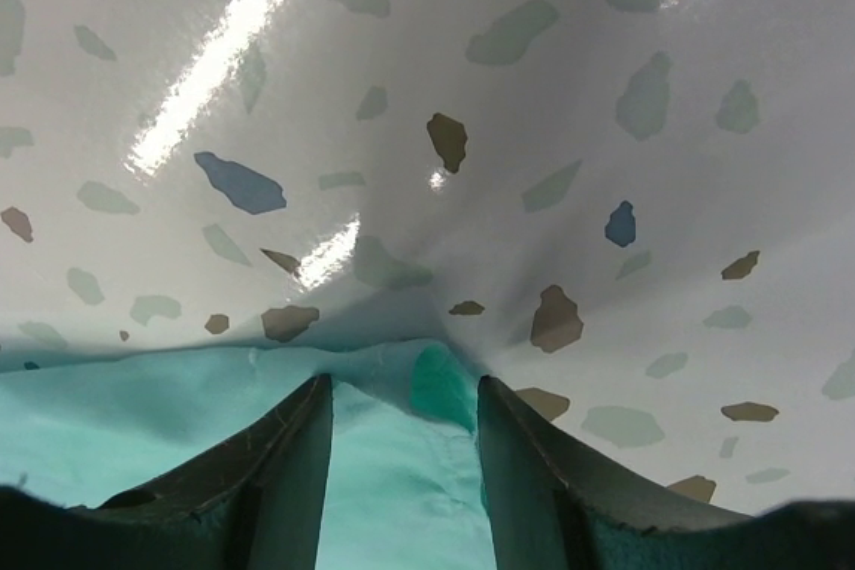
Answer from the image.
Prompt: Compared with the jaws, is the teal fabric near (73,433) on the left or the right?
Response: Going by the photo, left.

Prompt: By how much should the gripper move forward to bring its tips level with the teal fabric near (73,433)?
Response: Still 1.4 centimeters.

